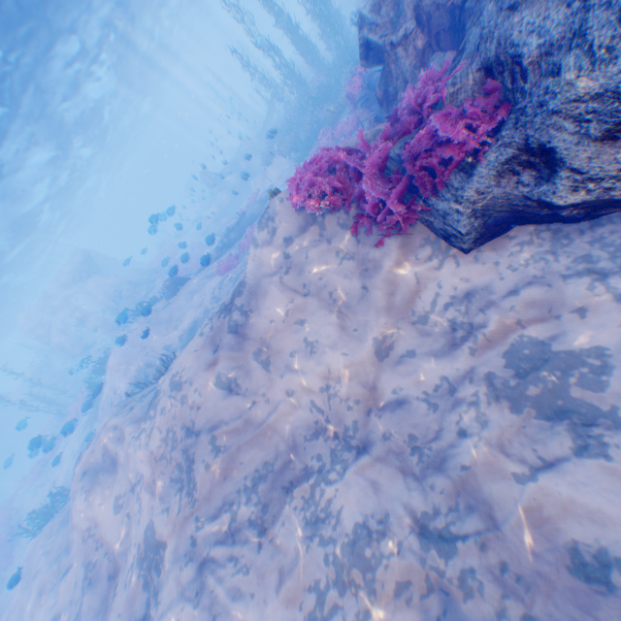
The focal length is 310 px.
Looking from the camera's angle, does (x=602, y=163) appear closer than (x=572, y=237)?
Yes

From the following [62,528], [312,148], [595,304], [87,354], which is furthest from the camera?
[87,354]

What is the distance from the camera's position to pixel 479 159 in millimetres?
4273

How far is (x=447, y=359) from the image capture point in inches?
182

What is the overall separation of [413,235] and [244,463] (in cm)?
502

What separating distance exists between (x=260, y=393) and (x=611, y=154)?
596cm

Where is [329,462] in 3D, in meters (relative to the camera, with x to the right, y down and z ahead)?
(0.30, 2.44, 4.98)

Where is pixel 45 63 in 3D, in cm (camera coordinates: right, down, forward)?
(-1360, -1266, 1591)

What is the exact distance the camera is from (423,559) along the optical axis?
3504 millimetres

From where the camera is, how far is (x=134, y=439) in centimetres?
738

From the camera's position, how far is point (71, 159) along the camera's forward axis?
28.2 meters

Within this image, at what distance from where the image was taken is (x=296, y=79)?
71.2 ft

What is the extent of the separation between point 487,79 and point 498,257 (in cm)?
249

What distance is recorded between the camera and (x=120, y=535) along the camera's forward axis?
734 cm

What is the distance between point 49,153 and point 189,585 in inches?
1173

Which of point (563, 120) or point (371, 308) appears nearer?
point (563, 120)

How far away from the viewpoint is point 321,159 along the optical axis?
5.80 m

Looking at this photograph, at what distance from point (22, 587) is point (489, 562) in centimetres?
1525

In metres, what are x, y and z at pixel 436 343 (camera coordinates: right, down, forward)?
(1.94, 0.50, 4.80)

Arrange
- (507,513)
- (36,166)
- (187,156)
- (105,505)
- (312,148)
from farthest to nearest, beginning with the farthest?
(187,156)
(36,166)
(312,148)
(105,505)
(507,513)

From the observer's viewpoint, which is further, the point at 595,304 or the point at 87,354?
the point at 87,354

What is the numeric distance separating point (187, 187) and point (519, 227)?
51.2m

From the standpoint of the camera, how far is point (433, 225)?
521cm
